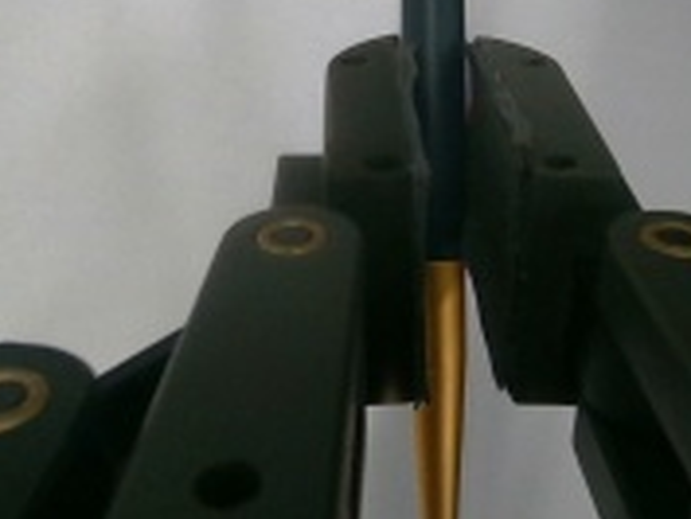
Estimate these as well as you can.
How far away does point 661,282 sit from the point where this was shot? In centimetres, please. 7 cm
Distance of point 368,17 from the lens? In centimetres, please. 16 cm
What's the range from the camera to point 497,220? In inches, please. 4 in
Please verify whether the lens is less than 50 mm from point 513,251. No
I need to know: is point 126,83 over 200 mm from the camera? No
